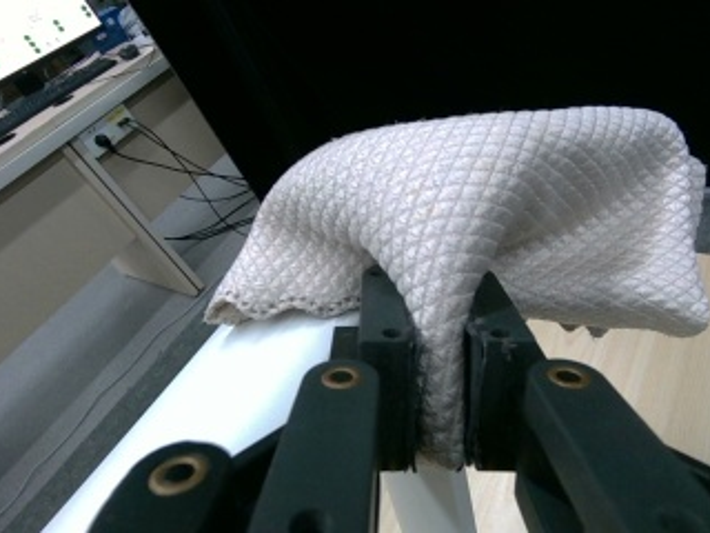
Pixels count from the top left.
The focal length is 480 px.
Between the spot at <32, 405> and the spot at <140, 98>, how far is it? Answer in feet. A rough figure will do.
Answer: 4
